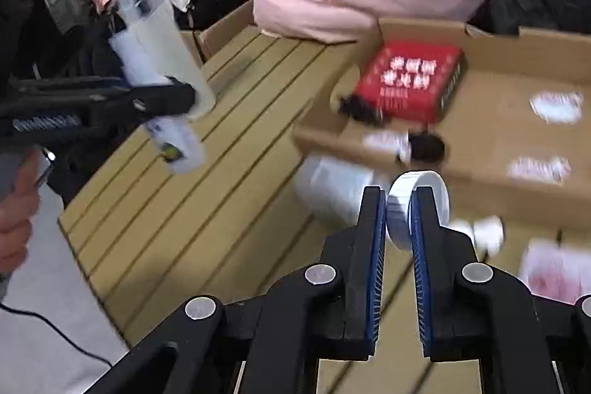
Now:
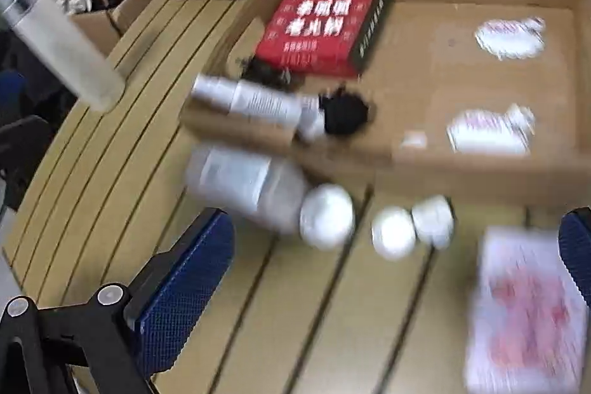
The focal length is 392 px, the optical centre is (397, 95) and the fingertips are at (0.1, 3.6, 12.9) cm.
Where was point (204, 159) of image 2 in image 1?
[315, 165]
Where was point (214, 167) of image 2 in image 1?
[325, 172]
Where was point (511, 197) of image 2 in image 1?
[548, 221]
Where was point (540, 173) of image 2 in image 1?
[571, 198]
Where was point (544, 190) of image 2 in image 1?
[574, 215]
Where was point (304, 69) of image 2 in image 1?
[394, 112]
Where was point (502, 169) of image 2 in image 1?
[543, 192]
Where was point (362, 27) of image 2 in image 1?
[444, 85]
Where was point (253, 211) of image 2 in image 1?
[355, 208]
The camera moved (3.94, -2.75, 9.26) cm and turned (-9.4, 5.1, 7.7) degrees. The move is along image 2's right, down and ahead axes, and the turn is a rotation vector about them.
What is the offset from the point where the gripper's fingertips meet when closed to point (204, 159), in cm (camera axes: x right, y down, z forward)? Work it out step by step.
Match in image 1: (315, 165)
Lens distortion: too large to triangulate
Depth: about 25.6 cm
Right of the camera: about -14.0 cm
Down from the camera: about 4.6 cm
From the fingertips = (right, down, depth) - fingertips = (-14.0, 4.6, 25.6) - (0.1, 3.6, 12.9) = (-14.1, 1.0, 12.7) cm
If I closed now, would that point be between the fingertips? no
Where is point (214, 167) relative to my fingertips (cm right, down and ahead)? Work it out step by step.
Match in image 1: (325, 172)
Lens distortion: too large to triangulate
Depth: about 24.9 cm
Right of the camera: about -12.7 cm
Down from the camera: about 5.0 cm
From the fingertips = (right, down, depth) - fingertips = (-12.7, 5.0, 24.9) - (0.1, 3.6, 12.9) = (-12.8, 1.4, 12.0) cm
If I closed now, would that point be between the fingertips? no
